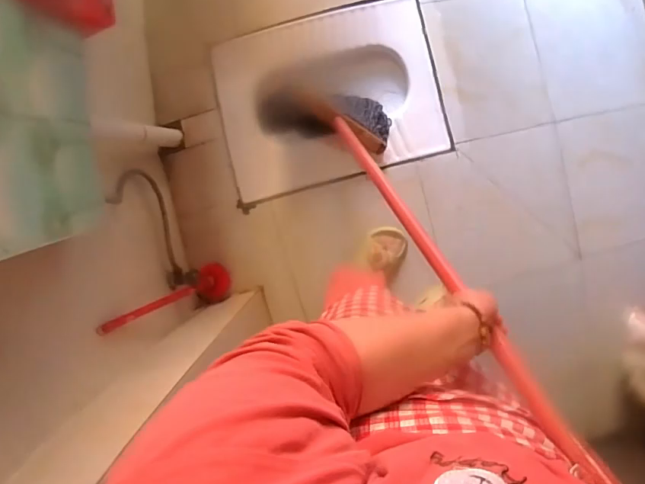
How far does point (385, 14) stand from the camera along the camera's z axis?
118.0 cm

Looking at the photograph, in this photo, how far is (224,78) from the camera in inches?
51.74

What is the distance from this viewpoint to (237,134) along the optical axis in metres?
1.332

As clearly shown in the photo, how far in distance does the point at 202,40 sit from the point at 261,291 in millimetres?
754

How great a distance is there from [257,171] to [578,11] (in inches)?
41.63

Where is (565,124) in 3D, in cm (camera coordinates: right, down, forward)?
(67.2, -33.2, 116.1)

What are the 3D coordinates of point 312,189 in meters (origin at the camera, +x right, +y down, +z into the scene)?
(-0.031, -0.150, 1.362)

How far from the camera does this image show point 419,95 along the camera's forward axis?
1.217m

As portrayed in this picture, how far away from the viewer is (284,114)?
1305mm

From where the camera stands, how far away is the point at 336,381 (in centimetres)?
33.9

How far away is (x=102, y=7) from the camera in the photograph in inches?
30.98

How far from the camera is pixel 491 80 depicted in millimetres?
1167

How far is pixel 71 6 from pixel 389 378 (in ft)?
2.924

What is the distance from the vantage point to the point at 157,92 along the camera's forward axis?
1.325 metres

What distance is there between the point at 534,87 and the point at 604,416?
1126 mm

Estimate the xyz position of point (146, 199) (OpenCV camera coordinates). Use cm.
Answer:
(-45.1, -9.6, 112.7)
